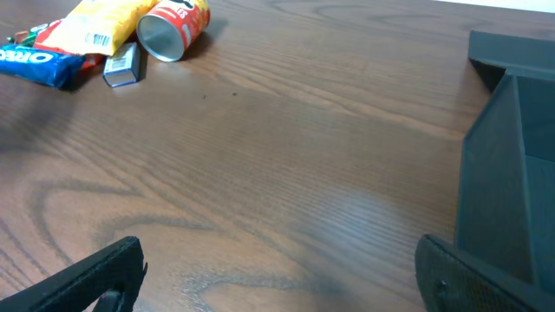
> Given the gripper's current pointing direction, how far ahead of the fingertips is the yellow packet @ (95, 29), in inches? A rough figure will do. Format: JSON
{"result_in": 13}
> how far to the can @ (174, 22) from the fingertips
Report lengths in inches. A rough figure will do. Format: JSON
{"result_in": 15}
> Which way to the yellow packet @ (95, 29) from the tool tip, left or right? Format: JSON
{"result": "left"}
